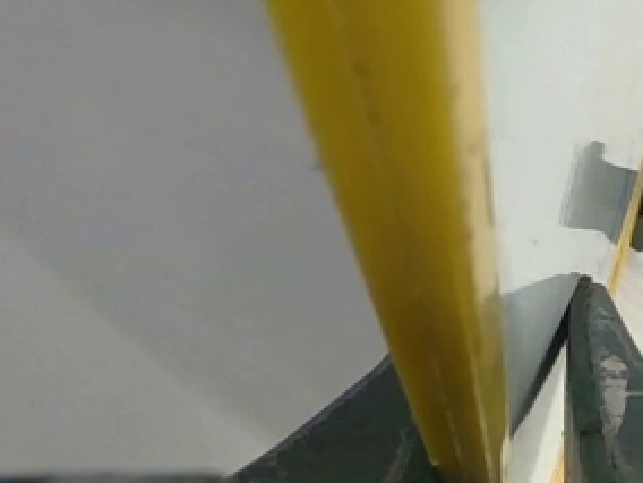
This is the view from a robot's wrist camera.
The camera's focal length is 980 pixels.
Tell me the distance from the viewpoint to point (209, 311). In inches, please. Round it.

Roughly 9 in.

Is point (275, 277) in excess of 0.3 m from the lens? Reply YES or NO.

NO.

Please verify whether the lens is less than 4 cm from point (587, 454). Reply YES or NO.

NO.

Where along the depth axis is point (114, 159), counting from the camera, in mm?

Roughly 223 mm.

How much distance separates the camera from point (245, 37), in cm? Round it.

Roughly 24 cm.

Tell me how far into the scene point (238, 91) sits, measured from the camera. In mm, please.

Roughly 237 mm.

